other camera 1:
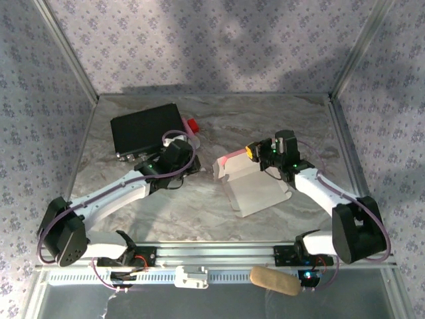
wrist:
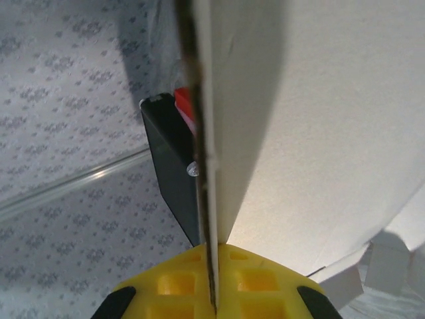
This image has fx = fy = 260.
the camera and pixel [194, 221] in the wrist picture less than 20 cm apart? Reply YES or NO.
NO
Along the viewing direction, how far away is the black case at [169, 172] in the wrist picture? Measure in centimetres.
Roughly 47.9 cm.
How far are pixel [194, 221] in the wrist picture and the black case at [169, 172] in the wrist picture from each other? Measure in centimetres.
It's about 9.9 cm.
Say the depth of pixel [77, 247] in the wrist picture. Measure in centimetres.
The depth is 74.8 cm.
